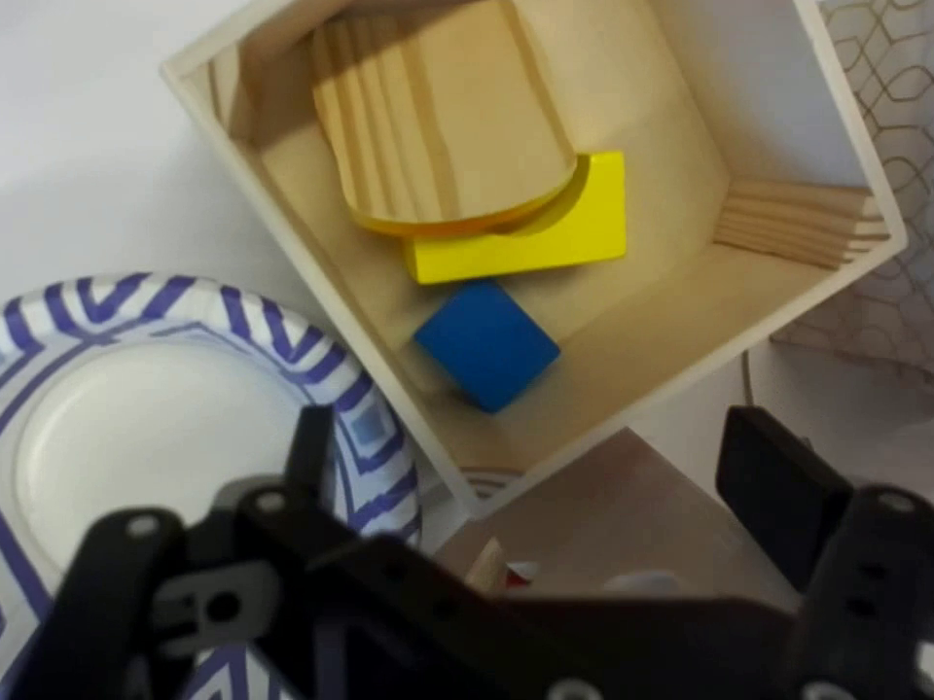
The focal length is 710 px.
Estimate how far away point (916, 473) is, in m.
0.23
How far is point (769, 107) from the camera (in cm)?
19.6
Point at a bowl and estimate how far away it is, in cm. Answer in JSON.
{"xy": [153, 428], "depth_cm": 22.1}
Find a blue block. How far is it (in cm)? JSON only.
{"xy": [487, 341], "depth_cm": 20.6}
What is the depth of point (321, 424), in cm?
14.4
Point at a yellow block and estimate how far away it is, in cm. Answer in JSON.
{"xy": [542, 233], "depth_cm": 19.7}
